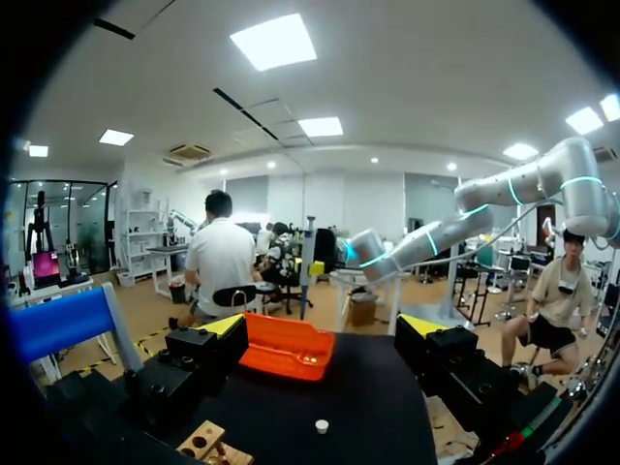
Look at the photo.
**Question:** Which one is closer to the lens, the surface at (230, 394) or the surface at (265, 185), in this image?
**Answer:** surface at (230, 394)

**Question:** Between the surface at (390, 308) and the surface at (233, 375), which is nearer the lens?
**Answer:** surface at (233, 375)

**Question:** Depth estimate for the surface at (300, 111), please. (in cm) Digits only.
**Answer:** 237.9

**Question:** Estimate how far from the lens the surface at (364, 247) is. (in cm) Digits only.
**Answer:** 62.6

**Question:** Depth of the surface at (325, 345) from the viewer in cm? Digits only.
**Answer:** 52.8

**Question:** Kindly provide the distance between the surface at (390, 308) and the surface at (233, 375). (in cm) Digits only.
**Answer:** 257.2

